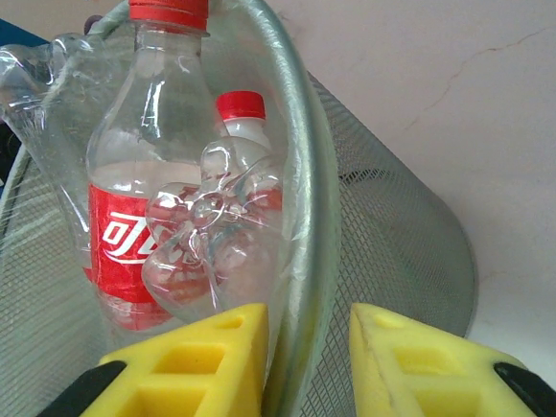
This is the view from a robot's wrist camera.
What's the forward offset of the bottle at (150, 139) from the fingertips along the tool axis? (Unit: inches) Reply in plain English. In the gripper's forward direction, the gap from the tips to the bottle at (150, 139) measures 2.9 in.
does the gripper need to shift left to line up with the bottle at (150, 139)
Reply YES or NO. YES
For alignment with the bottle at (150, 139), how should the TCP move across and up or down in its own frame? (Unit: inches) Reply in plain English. The alignment correction needed for the bottle at (150, 139) in gripper coordinates is 2.5 in left and 0.9 in up.
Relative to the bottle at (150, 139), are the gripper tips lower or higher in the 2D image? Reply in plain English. The gripper tips are lower in the 2D image.
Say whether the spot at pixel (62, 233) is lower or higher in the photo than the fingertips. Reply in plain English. In the photo, the spot at pixel (62, 233) appears higher than the fingertips.
